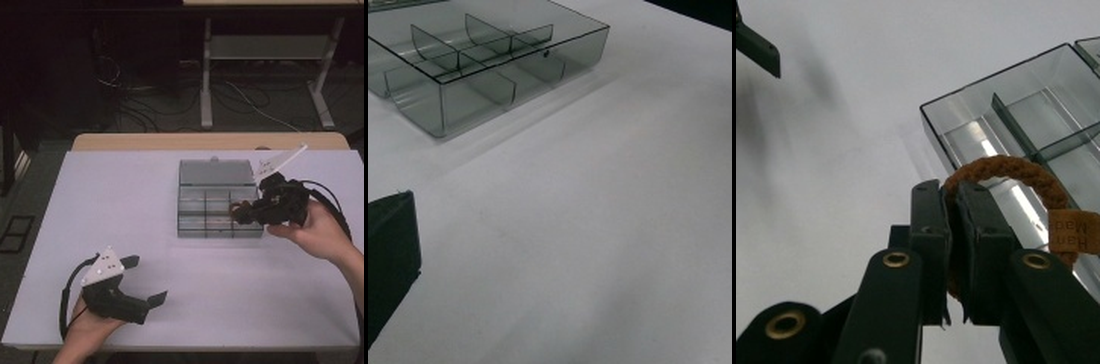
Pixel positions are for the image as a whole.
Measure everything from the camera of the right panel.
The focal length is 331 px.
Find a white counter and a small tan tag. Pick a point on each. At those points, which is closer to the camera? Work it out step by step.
White counter: at (820, 188), depth ≈ 27.2 cm
Small tan tag: at (1076, 231), depth ≈ 8.6 cm
Depths: 8.6 < 27.2
Closer: small tan tag
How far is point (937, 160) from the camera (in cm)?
26.9
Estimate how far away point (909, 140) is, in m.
0.28
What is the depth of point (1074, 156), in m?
0.25
